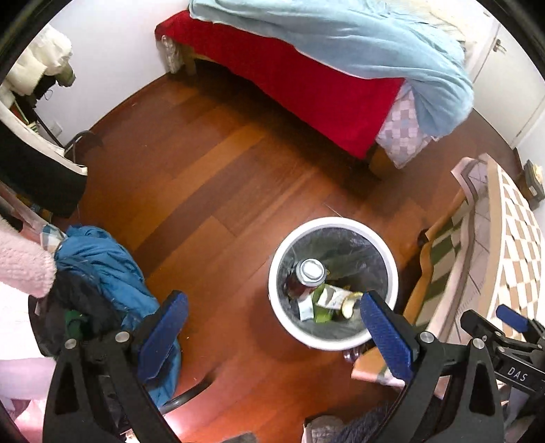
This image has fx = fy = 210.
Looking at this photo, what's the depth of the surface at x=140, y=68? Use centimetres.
Depth: 89.4 cm.

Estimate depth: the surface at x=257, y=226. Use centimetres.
It's roughly 67.4 cm from the lens.

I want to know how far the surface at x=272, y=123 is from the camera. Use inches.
I'd estimate 34.5 in.

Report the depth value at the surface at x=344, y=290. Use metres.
Close to 0.440 m.

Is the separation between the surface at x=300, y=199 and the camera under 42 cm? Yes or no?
No.

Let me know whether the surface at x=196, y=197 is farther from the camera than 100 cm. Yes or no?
No.

